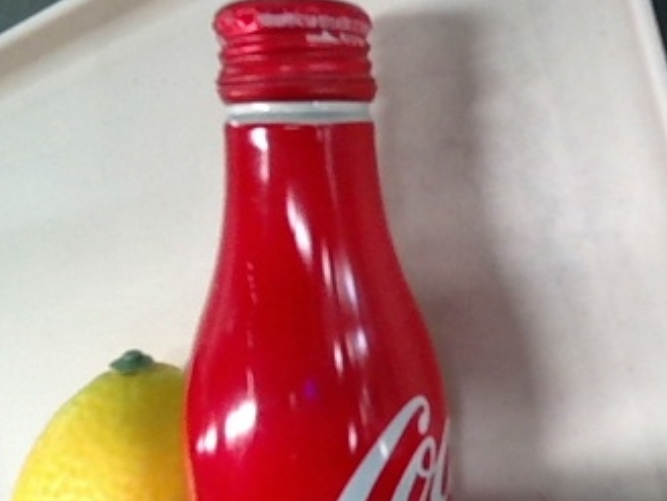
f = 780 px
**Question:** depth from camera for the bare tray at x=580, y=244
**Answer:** 15.5 centimeters

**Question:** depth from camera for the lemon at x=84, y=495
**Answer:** 15.5 centimeters

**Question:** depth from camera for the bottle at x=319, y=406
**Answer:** 13.0 centimeters

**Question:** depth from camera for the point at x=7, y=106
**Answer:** 22.9 centimeters

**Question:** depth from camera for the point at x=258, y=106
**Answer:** 13.5 centimeters

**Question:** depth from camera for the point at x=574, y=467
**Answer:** 16.0 centimeters

